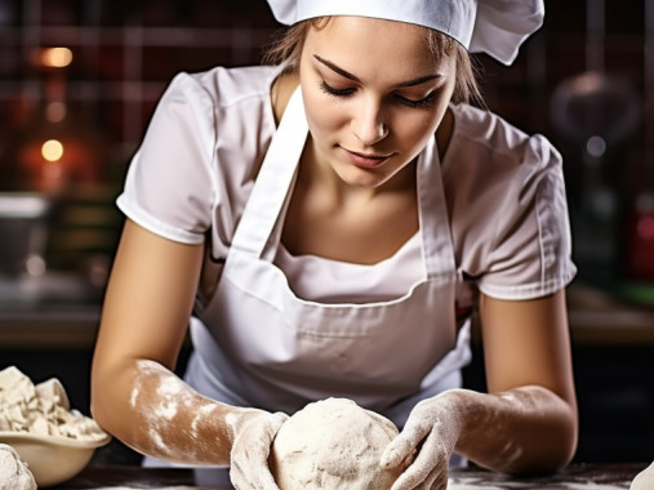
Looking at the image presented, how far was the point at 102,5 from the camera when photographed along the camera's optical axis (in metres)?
3.59

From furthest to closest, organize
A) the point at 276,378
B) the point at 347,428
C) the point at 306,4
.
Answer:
the point at 276,378
the point at 306,4
the point at 347,428

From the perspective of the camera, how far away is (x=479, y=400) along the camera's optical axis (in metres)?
1.43

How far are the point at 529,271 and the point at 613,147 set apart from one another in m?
2.08

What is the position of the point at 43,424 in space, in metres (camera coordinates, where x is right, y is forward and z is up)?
(-0.32, 1.41, -0.20)

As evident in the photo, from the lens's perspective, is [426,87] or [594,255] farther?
[594,255]

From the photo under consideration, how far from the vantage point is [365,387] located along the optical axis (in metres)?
1.75

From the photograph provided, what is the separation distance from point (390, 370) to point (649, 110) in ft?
7.33

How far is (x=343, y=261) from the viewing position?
5.58 feet

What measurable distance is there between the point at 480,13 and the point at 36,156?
2.18m

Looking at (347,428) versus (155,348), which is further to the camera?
(155,348)

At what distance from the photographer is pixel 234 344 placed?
5.65 ft

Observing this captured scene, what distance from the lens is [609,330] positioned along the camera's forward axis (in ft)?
9.23

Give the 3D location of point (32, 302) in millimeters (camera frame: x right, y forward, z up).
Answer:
(-769, 3246, -150)

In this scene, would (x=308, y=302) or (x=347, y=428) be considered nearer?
(x=347, y=428)

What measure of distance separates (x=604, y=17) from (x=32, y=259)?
5.88ft

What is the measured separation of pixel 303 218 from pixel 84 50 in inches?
81.9

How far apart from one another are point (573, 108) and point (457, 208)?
202 cm

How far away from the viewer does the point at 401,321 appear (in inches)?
65.5

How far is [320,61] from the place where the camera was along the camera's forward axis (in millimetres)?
1385

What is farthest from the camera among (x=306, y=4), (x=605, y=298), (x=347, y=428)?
(x=605, y=298)

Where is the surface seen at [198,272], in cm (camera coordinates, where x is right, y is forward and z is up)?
(-16, 158, -4)

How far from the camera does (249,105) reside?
5.38 ft
